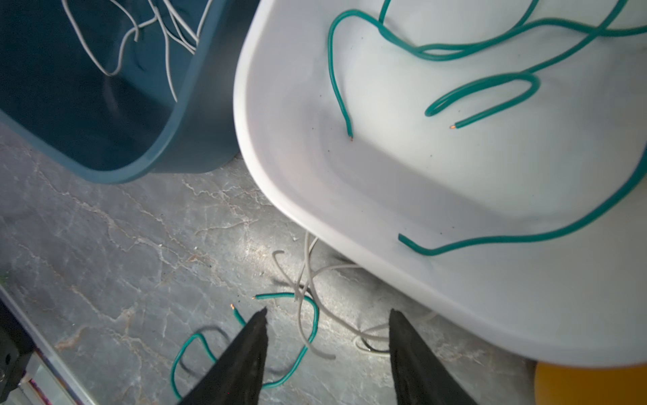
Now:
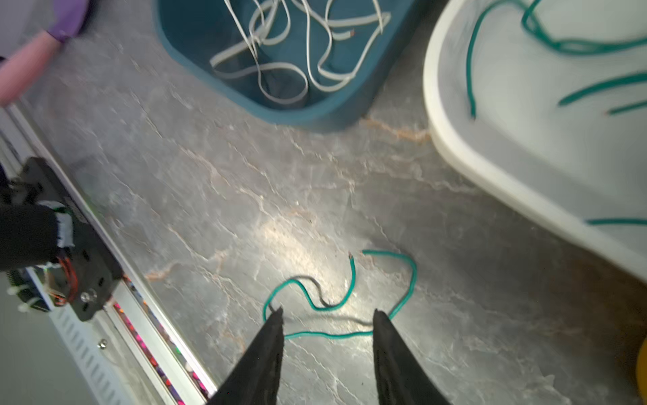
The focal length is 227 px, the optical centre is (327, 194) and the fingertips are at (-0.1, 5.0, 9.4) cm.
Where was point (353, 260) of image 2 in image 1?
[256, 304]
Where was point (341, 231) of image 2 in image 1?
[241, 273]
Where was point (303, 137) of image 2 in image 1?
[193, 176]
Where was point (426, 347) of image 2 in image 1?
[337, 390]
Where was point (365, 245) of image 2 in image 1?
[266, 286]
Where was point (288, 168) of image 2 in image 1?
[183, 210]
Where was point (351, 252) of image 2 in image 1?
[254, 295]
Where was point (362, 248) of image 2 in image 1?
[264, 289]
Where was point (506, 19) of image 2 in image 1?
[368, 31]
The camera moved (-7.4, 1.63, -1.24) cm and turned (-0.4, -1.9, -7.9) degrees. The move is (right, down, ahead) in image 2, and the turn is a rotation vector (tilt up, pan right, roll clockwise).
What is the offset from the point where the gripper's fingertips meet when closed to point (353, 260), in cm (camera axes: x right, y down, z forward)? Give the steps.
Same point in image 1: (256, 304)
Lens distortion: small
With the camera's turn undone = (256, 304) rotated by (0.4, 1.9, 7.9) degrees = (250, 291)
Parallax in x = 250 - 353 = -103 px
Pixels from centre = 250 - 327 = -77 px
Depth = (focal length * move right - pixels from centre * move ahead) / parallax = (227 * (-7.4) - (-77) * (-1.24)) / (-103) = (-1679.8 - 95.48) / (-103) = -1775.28 / (-103) = 17.2 cm
Right of the camera ~ 2.0 cm
Down from the camera ~ 4.7 cm
Offset = (right, down, depth) - fingertips = (2.0, 4.7, 17.2) - (-0.1, 5.0, 9.4) = (2.1, -0.3, 7.8) cm
Between the fingers? no
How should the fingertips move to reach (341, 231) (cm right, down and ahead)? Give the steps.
Same point in image 1: (241, 273)
Lens distortion: small
With the camera's turn undone = (241, 273) rotated by (0.4, 1.9, 7.9) degrees = (240, 258)
Parallax in x = 240 - 341 = -101 px
Pixels from centre = 240 - 327 = -87 px
Depth = (focal length * move right - pixels from centre * move ahead) / parallax = (227 * (-7.4) - (-87) * (-1.24)) / (-101) = (-1679.8 - 107.88) / (-101) = -1787.68 / (-101) = 17.7 cm
Right of the camera ~ 1.1 cm
Down from the camera ~ 2.6 cm
Offset = (right, down, depth) - fingertips = (1.1, 2.6, 17.7) - (-0.1, 5.0, 9.4) = (1.2, -2.4, 8.3) cm
Between the fingers? no
